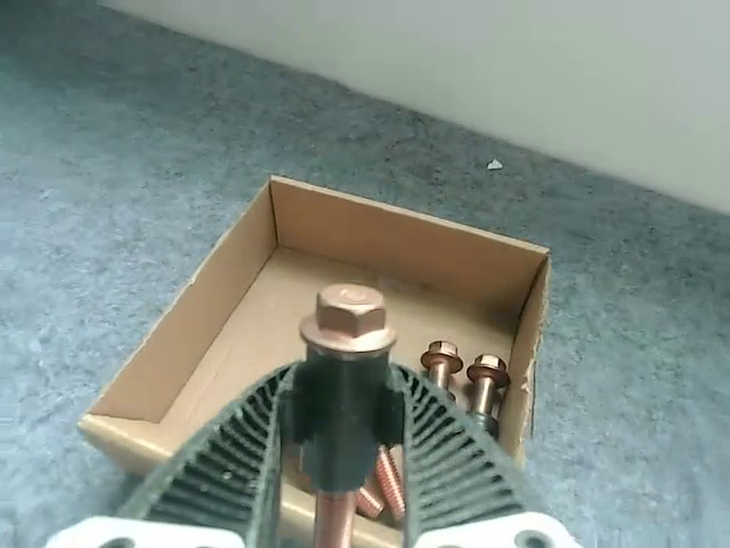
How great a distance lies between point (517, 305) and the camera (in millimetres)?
276

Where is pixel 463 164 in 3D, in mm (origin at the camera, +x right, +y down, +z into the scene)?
(61, -78, 368)

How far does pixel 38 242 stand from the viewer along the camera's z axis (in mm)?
310

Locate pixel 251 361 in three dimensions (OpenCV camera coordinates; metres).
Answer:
(-0.064, 0.044, 0.258)

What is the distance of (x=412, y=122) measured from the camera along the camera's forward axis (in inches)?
15.69

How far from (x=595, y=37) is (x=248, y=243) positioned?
0.783ft

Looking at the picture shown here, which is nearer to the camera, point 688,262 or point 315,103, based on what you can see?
point 688,262

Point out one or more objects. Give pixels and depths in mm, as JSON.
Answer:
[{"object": "cardboard box", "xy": [402, 244], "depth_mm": 274}, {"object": "sleeved bolt", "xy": [348, 321], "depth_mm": 106}]

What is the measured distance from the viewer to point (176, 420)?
0.237 metres

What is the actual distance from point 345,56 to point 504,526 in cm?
40.0

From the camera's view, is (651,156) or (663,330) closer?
(663,330)

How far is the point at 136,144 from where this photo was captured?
373 millimetres

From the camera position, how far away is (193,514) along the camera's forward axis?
0.077m

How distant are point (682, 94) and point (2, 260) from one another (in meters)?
0.412

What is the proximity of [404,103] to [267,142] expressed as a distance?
11.5 centimetres

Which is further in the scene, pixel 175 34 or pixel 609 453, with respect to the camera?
pixel 175 34

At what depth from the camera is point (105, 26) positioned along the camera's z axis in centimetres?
48.4

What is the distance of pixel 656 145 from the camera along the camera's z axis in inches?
13.18
